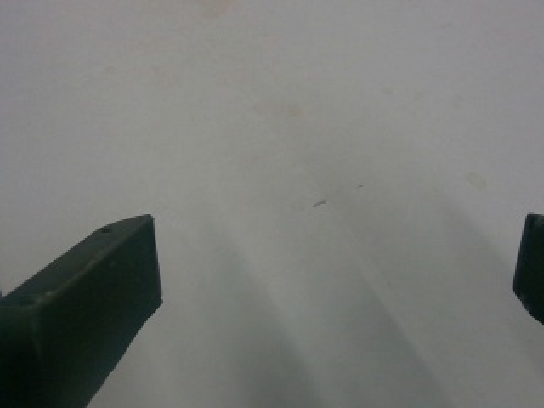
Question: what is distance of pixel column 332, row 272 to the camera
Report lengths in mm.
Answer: It's 142 millimeters away.

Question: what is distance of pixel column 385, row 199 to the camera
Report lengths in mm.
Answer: It's 154 millimeters away.

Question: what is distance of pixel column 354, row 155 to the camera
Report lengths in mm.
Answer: It's 165 millimeters away.

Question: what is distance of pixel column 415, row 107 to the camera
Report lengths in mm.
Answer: It's 175 millimeters away.

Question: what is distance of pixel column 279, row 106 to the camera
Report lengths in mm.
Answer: It's 179 millimeters away.

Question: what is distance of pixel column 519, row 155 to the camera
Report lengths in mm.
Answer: It's 160 millimeters away.

